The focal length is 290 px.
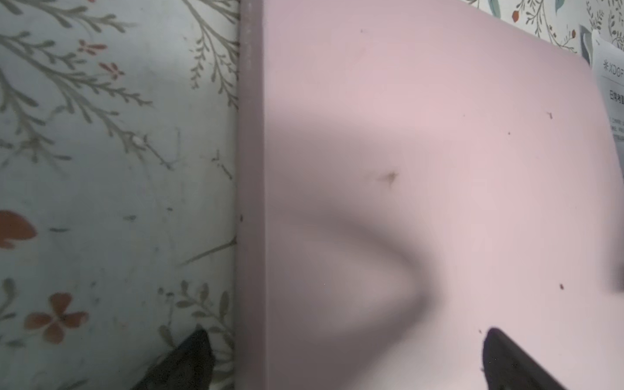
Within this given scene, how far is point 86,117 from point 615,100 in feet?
1.266

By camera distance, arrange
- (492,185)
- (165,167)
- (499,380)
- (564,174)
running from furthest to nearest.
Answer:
(564,174) > (492,185) > (165,167) > (499,380)

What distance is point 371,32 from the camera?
0.363 ft

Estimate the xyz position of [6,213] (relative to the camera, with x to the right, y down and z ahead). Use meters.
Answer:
(-0.080, 0.004, 0.088)

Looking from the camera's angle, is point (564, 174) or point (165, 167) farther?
point (564, 174)

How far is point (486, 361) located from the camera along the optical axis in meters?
0.089

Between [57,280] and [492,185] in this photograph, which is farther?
[492,185]

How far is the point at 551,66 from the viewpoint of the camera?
0.561 ft

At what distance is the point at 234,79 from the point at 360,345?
99 millimetres

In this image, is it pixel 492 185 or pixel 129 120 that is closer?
pixel 129 120

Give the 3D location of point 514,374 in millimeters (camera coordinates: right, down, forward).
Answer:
(53, 44, 73)

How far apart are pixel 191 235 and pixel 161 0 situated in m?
0.075

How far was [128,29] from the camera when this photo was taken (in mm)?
100

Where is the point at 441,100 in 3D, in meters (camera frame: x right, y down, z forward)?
(0.057, -0.038, 0.120)

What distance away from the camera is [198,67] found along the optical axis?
107 mm

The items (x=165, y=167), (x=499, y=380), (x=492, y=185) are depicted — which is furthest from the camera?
(x=492, y=185)

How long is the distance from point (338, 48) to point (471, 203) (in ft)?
0.266

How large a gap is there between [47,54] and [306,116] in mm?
75

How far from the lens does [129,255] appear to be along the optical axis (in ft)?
0.320

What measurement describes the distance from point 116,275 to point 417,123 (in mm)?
113

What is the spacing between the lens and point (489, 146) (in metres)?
0.128

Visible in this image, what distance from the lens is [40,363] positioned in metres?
0.090

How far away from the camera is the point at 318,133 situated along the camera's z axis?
0.100m
